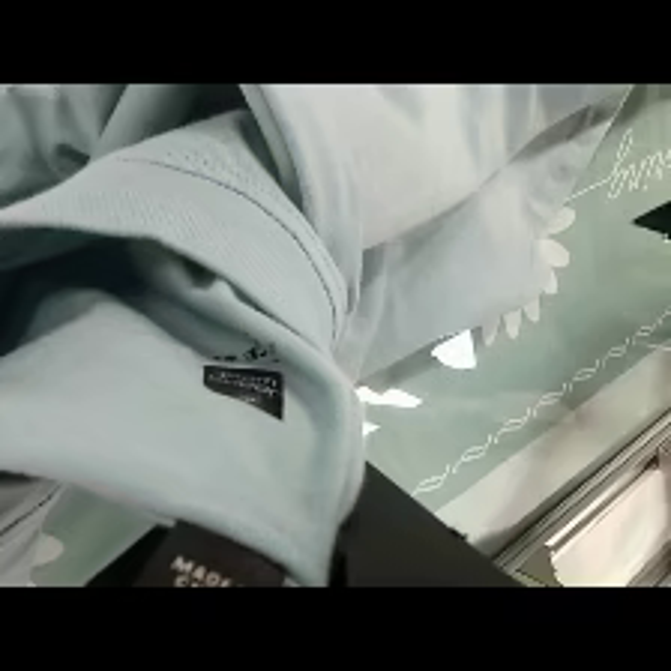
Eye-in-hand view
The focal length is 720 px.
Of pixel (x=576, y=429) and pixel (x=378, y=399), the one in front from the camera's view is pixel (x=378, y=399).
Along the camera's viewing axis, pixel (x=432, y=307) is 36 cm out.
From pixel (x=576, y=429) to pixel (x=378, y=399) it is 18 cm.
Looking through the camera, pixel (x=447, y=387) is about 38 cm away.
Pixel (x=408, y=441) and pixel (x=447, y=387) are 4 cm apart.
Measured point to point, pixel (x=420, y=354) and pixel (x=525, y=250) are 9 cm apart.
